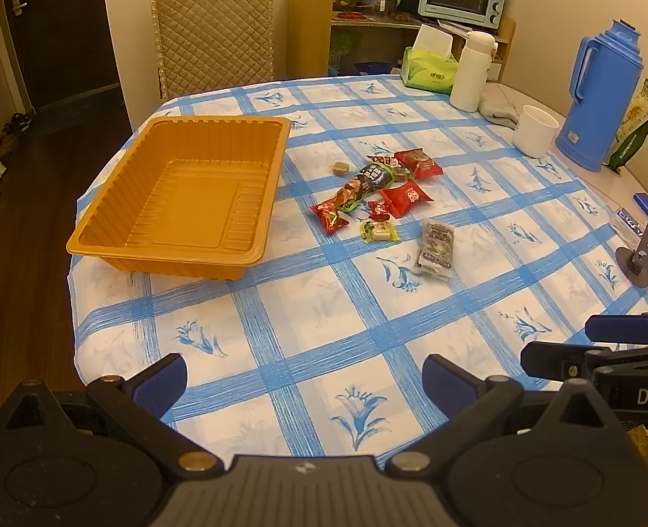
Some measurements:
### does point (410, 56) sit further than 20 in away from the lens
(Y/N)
Y.

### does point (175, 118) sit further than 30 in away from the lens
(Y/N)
N.

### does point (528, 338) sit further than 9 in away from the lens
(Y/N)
Y.

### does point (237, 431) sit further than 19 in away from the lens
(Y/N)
N.

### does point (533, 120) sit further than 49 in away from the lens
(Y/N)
N.

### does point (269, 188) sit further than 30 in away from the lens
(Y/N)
N.

